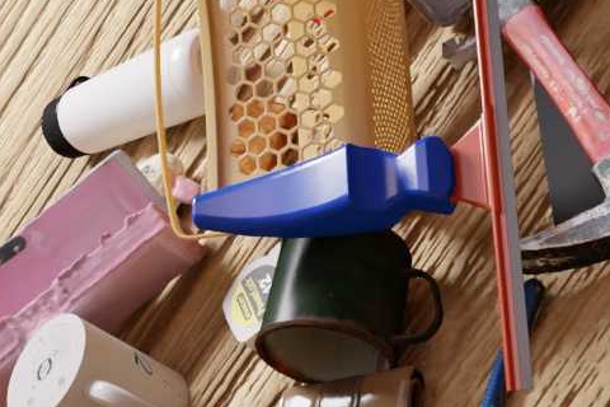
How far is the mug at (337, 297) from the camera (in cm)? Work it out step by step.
Opposite edges: (262, 316), (443, 315)
Real size across the line of sight: about 10.8 cm
Size in the image = sqrt((443 - 262)^2 + (316 - 315)^2) = 181 px
Focal length: about 1170 px
Distance from the camera = focal length * real size / size in the image = 1170 * 10.8 / 181 = 69.8 cm
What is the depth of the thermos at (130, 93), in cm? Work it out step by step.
Opposite edges: (46, 142), (202, 69)
Real size across the line of sight: about 15.4 cm
Size in the image = sqrt((202 - 46)^2 + (142 - 69)^2) = 172 px
Distance from the camera = focal length * real size / size in the image = 1170 * 15.4 / 172 = 104.8 cm
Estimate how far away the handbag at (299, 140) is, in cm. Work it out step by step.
Opposite edges: (213, 144), (413, 105)
Real size across the line of sight: about 14.8 cm
Size in the image = sqrt((413 - 213)^2 + (144 - 105)^2) = 204 px
Distance from the camera = focal length * real size / size in the image = 1170 * 14.8 / 204 = 84.9 cm
